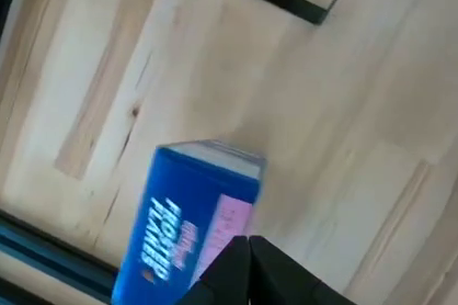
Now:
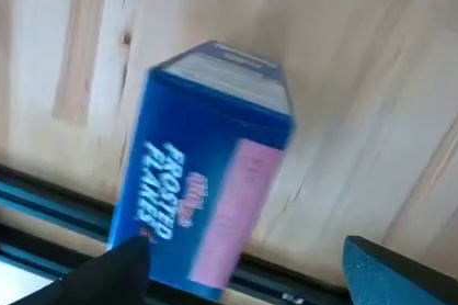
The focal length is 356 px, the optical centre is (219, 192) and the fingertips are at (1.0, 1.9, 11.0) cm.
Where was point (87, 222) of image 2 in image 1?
[62, 266]
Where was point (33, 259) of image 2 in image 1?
out of view
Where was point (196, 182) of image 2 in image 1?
[187, 229]
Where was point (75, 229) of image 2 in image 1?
[48, 272]
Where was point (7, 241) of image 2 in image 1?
out of view
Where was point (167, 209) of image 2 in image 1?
[164, 252]
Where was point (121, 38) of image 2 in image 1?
[129, 111]
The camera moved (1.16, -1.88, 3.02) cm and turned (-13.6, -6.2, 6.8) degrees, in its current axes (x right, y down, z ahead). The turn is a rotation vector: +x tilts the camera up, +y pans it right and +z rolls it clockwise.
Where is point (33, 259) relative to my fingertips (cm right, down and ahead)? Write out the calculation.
In image 1: out of view, so can't triangulate
Depth ≈ 28.1 cm
Right of the camera ≈ -14.8 cm
Down from the camera ≈ 5.4 cm
From the fingertips = (right, down, depth) - fingertips = (-14.8, 5.4, 28.1) - (1.0, 1.9, 11.0) = (-15.8, 3.5, 17.1) cm
Would closing now pinch that exact spot? no
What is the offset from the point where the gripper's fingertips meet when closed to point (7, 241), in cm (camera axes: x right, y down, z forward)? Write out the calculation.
In image 1: out of view, so can't triangulate
Depth ≈ 28.1 cm
Right of the camera ≈ -16.9 cm
Down from the camera ≈ 4.0 cm
From the fingertips = (right, down, depth) - fingertips = (-16.9, 4.0, 28.1) - (1.0, 1.9, 11.0) = (-17.9, 2.1, 17.1) cm
Would closing now pinch that exact spot? no
